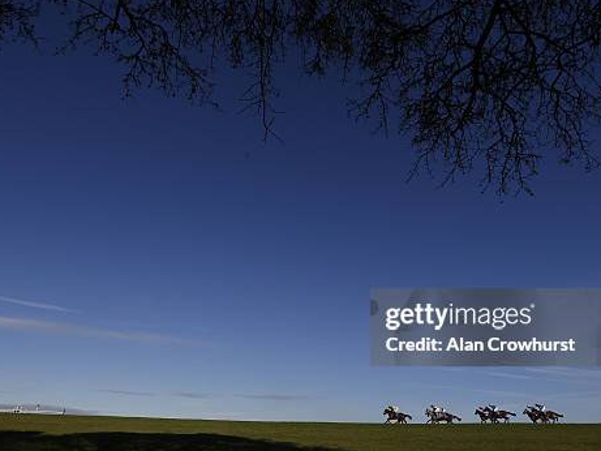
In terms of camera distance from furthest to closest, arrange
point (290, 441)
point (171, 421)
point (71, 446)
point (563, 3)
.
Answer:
point (171, 421) > point (290, 441) > point (71, 446) > point (563, 3)

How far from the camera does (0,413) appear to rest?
4903cm

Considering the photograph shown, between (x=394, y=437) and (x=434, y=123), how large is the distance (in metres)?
22.9

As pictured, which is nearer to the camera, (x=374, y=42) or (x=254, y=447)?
(x=374, y=42)

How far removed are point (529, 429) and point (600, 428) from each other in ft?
17.3

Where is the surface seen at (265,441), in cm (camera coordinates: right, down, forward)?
(-130, 800, 2121)

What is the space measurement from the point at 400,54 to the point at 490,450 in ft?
58.3

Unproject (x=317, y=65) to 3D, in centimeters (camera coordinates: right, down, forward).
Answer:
(20, -192, 699)

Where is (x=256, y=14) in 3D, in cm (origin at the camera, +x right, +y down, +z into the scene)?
(-49, -235, 649)

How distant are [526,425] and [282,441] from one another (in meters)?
24.7

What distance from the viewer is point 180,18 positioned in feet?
21.6

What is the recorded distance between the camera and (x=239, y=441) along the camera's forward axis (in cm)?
1981

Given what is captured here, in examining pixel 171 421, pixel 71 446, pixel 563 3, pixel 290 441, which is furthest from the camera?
pixel 171 421

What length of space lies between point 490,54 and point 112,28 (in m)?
4.43

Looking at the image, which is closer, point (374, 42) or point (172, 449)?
point (374, 42)

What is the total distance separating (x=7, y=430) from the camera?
22.2 m

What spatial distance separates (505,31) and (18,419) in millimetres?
40533

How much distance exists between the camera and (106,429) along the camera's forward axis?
27627 mm

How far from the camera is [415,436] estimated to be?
28415mm

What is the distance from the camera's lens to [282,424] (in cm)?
4196

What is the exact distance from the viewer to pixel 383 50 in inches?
275

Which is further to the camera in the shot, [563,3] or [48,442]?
[48,442]

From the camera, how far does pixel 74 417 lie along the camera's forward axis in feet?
149
